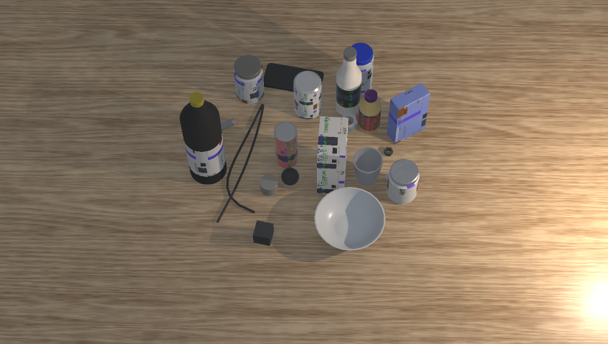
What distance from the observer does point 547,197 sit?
270.5 centimetres

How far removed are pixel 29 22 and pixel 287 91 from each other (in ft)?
2.29

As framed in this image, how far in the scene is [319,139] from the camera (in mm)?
2575

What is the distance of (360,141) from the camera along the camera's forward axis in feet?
9.13

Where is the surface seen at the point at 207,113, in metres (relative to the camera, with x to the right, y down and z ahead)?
(-0.210, -0.127, 2.512)

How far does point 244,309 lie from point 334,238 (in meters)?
0.27

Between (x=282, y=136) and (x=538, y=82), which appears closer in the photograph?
(x=282, y=136)

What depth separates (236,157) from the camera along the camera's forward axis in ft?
9.06

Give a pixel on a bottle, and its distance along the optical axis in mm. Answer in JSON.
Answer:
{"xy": [348, 84], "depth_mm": 2696}

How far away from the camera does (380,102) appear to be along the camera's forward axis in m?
2.72

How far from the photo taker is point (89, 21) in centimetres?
296.7

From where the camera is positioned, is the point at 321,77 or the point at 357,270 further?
the point at 321,77

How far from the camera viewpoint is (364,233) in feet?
8.73

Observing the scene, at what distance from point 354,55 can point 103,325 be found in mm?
827

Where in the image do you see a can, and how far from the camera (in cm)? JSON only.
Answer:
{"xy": [286, 144], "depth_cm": 264.8}

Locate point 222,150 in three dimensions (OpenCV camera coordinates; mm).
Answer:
(-187, -50, 2653)

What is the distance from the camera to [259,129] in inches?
110.40

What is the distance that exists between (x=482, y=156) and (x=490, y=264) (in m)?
0.28
